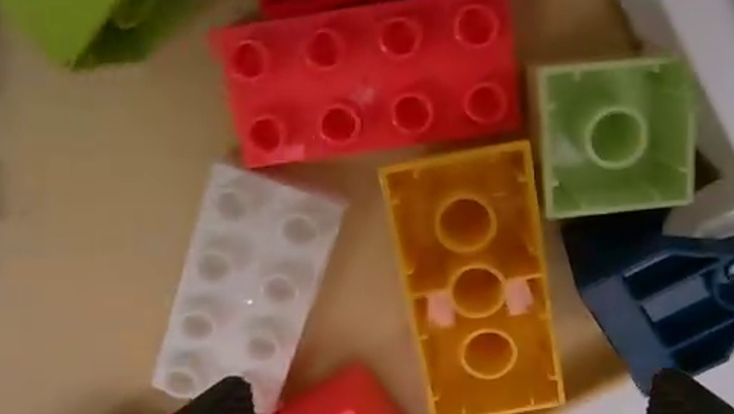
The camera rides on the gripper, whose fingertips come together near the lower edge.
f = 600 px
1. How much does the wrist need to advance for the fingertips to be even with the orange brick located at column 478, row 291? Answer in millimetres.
42 millimetres.
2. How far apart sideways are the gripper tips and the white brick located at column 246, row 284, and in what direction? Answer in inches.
2.0 inches to the left.
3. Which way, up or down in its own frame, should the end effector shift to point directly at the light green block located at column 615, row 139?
Up.
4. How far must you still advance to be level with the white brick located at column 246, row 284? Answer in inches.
1.9 inches.
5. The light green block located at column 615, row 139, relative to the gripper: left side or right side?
Right.
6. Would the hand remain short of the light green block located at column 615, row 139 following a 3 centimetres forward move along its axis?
Yes.
